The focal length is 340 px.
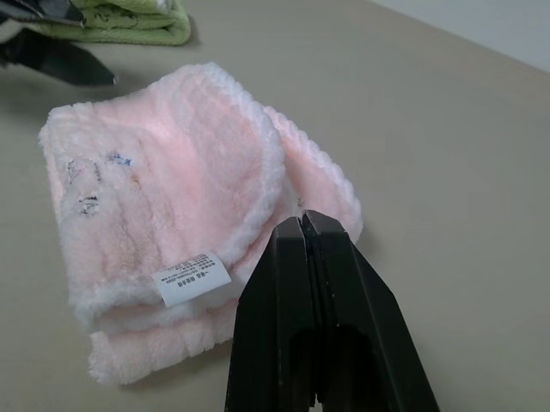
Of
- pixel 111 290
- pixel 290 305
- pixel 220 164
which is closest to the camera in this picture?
pixel 290 305

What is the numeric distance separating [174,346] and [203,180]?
7.4 cm

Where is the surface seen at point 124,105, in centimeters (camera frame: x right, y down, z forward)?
(-9.2, -6.3, 21.2)

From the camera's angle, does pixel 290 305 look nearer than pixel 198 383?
Yes

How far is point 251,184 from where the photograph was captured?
0.448ft

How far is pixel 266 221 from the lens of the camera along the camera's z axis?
131mm

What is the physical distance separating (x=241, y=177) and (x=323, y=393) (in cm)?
9.5

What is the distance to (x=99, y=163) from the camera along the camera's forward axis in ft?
0.55

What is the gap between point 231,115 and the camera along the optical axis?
6.37 inches

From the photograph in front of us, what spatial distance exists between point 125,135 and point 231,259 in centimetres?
11.5

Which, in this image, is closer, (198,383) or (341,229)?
(341,229)

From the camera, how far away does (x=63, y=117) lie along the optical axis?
20.0 cm

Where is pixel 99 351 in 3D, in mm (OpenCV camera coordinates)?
(-58, 49, 113)

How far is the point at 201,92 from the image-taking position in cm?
18.8

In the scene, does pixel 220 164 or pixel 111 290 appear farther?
pixel 220 164

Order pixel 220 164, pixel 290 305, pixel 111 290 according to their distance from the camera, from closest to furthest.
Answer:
pixel 290 305, pixel 111 290, pixel 220 164

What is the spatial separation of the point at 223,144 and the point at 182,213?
3.7cm

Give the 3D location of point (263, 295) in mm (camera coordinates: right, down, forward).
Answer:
(-1, 17, 65)

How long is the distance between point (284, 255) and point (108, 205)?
101 mm

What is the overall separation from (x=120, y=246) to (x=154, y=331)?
0.03 meters

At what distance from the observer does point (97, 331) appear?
11.1cm

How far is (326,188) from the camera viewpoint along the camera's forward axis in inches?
6.36

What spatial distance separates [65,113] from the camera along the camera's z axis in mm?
204
